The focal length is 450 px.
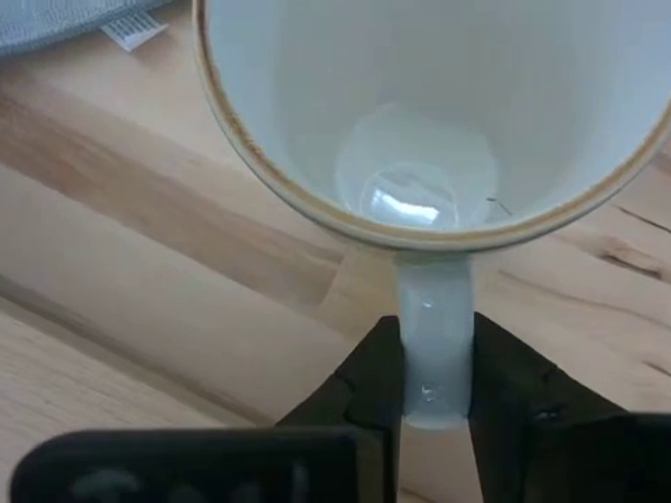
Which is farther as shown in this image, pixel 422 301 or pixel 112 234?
pixel 112 234

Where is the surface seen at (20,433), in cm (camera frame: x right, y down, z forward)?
(-10.7, 6.2, 16.4)

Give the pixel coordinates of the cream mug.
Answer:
[441, 113]

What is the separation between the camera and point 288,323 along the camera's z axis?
19.7 centimetres

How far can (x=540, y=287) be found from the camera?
184 mm

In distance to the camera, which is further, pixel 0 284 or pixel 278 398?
pixel 0 284

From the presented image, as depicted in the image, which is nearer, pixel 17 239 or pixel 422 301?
pixel 422 301

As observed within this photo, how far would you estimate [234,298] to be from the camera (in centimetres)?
20.1

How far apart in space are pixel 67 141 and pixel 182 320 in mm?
101

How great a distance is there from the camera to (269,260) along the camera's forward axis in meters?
0.201

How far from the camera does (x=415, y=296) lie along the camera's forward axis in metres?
0.090

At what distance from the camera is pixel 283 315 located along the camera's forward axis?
0.648 ft

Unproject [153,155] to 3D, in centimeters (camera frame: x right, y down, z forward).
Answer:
(-8.2, -4.4, 21.5)

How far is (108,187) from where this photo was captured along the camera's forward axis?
0.709 ft

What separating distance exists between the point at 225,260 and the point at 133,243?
0.043 metres

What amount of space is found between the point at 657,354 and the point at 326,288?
0.461ft

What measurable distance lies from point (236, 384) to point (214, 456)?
168mm

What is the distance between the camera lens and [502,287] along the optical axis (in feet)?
0.611
